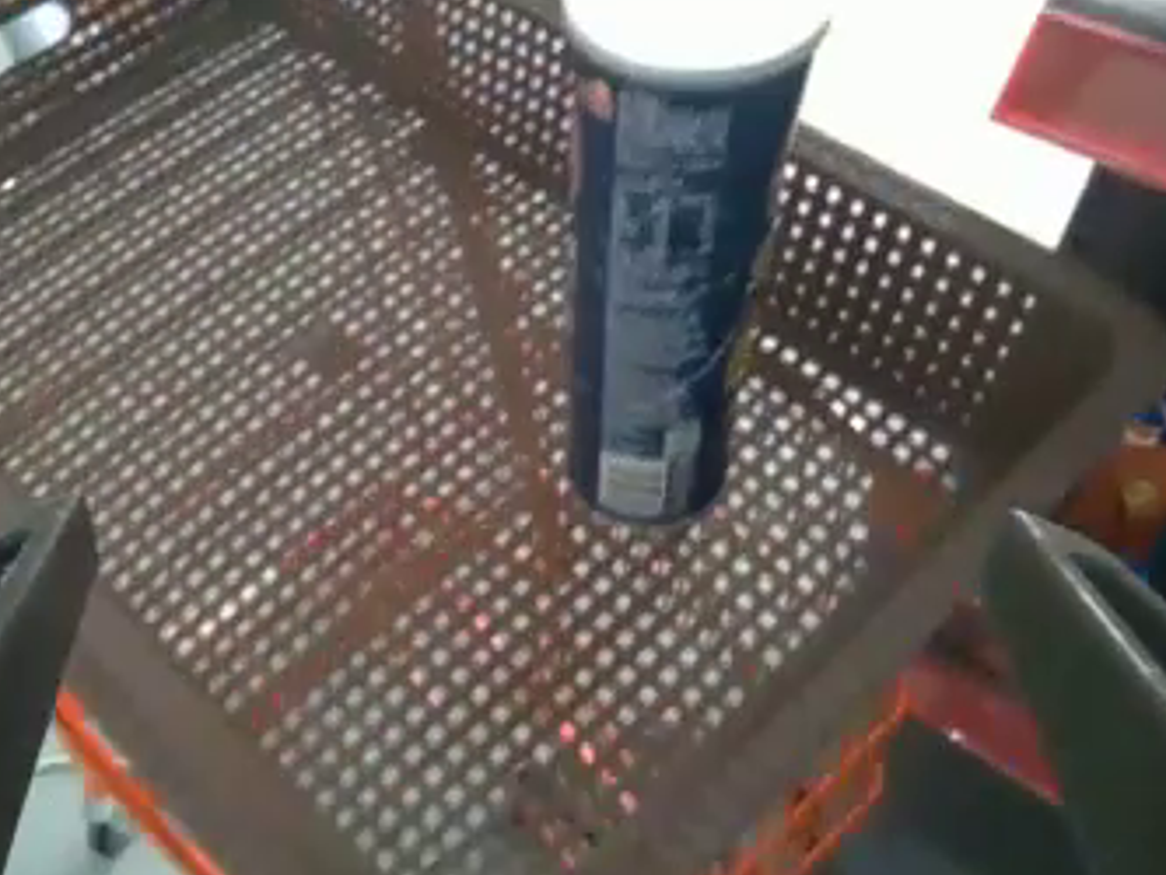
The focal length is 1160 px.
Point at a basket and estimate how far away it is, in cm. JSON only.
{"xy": [148, 278], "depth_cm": 50.7}
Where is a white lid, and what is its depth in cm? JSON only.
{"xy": [702, 22], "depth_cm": 26.6}
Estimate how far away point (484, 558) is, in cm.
43.9
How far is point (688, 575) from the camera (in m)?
0.429
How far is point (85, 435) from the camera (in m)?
0.475
